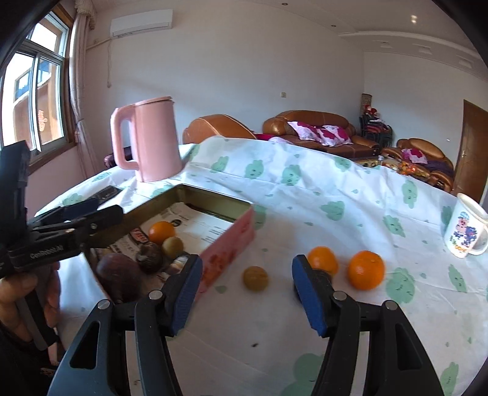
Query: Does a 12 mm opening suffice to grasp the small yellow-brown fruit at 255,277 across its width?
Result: no
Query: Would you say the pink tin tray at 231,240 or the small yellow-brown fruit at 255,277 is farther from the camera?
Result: the pink tin tray
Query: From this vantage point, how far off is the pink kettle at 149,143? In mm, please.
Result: about 400 mm
